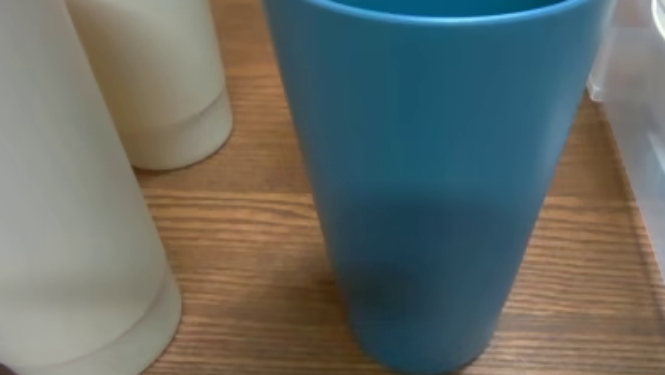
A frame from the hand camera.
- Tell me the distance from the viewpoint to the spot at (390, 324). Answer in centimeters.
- 19.8 cm or so.
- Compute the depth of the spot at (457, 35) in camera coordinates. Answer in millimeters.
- It's 103 mm away.
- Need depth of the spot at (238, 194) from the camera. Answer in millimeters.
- About 312 mm.
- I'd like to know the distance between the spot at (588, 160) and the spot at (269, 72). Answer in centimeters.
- 21.6 cm or so.
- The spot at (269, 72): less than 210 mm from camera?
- No.
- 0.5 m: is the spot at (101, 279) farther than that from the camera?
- No.
